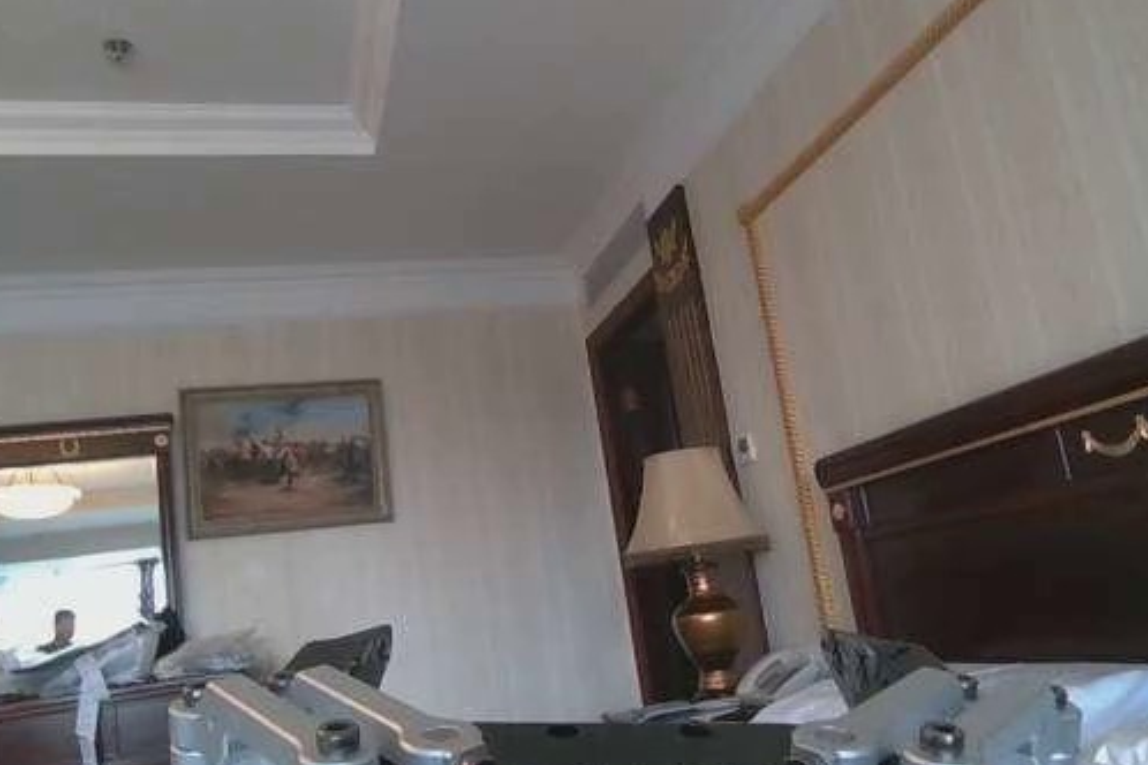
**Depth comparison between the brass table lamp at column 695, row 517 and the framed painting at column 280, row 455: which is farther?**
The framed painting is the farther one.

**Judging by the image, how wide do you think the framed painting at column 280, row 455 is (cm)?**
I'd estimate 79.7 centimeters.

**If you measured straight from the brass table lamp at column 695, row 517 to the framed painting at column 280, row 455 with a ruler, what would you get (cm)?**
The distance is about 190.7 centimeters.

